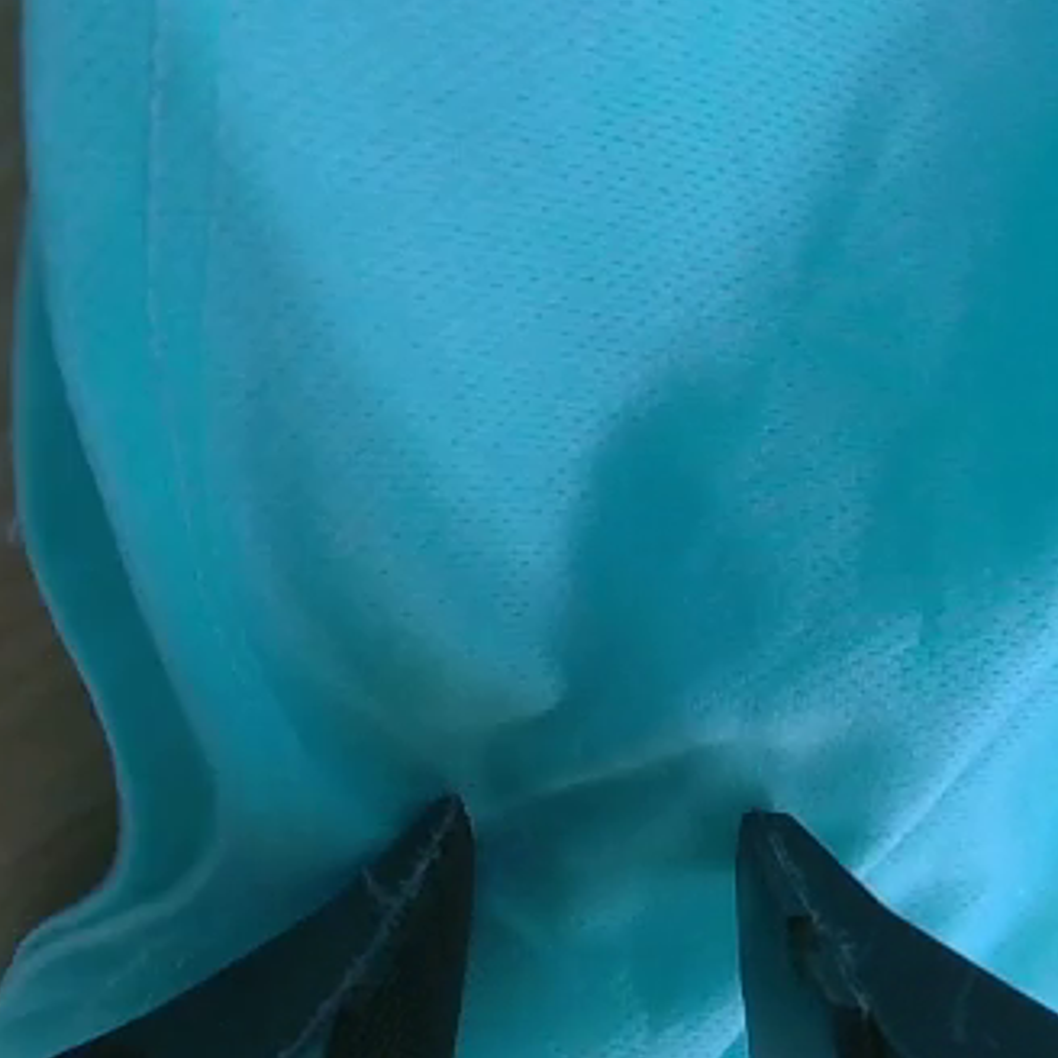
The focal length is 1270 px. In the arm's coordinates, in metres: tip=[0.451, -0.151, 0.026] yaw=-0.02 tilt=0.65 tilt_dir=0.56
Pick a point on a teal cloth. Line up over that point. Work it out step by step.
Teal cloth: at (972, 375)
Spot straight below the gripper: (606, 820)
Offset right in the picture ~ 0.047 m
Offset up in the picture ~ 0.047 m
Picture right, in the arm's axes = (cos(yaw), sin(yaw)) = (cos(-0.02), sin(-0.02)) = (1.000, -0.020)
Picture up, in the arm's axes = (-sin(yaw), cos(yaw)) = (0.020, 1.000)
Move = offset right * picture right + offset up * picture up = 0.047 * (1.000, -0.020) + 0.047 * (0.020, 1.000) = (0.048, 0.046) m
New position = tip + move = (0.451, -0.151) + (0.048, 0.046) = (0.499, -0.105) m
Length of the move = sqrt(0.048**2 + 0.046**2) = 0.066 m
Lined up before the move (within 0.02 m)? 0.066 >= 0.02, so no
